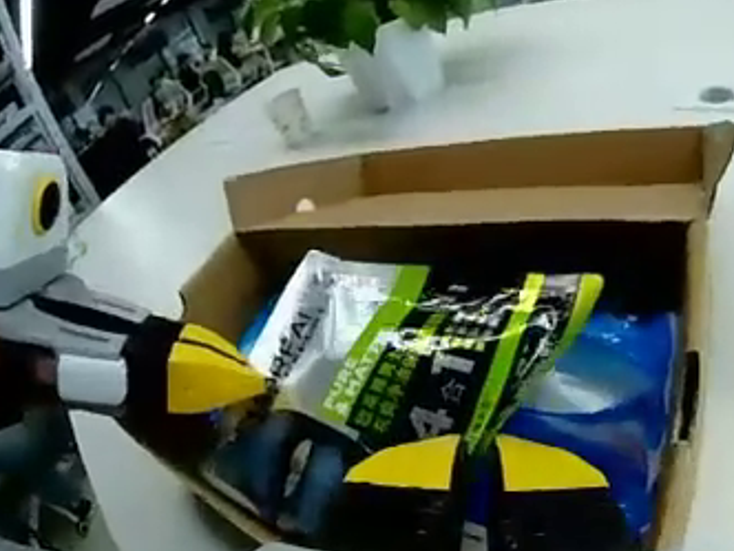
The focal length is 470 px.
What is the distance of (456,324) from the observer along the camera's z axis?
0.519 feet

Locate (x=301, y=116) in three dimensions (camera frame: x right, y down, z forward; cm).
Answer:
(-11.4, -25.5, 73.3)

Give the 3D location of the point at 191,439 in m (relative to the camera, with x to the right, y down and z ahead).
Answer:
(-0.107, 0.097, 0.253)

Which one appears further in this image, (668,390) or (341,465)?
(341,465)

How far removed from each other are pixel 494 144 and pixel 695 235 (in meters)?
0.224

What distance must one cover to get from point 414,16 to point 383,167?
259 millimetres

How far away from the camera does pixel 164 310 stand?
508mm

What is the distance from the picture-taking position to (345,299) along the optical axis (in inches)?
8.12

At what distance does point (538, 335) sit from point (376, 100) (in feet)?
2.037

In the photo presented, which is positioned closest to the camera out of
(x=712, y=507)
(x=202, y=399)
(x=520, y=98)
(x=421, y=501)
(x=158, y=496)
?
(x=421, y=501)

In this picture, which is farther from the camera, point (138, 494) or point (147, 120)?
point (147, 120)

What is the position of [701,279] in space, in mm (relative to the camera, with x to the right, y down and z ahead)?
(104, 4, 120)

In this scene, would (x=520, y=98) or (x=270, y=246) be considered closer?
(x=270, y=246)

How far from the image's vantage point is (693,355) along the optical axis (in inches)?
4.22

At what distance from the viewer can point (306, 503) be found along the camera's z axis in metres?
0.164

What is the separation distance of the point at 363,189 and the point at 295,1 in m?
0.334

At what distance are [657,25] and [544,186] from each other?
1.566ft

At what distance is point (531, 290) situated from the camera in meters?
0.149

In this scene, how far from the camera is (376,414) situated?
6.29 inches

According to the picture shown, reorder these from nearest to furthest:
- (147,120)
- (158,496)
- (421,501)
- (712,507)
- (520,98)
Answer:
(421,501)
(712,507)
(158,496)
(520,98)
(147,120)

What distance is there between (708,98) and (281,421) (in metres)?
0.452

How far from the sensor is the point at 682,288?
150 mm

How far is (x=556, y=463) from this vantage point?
90mm
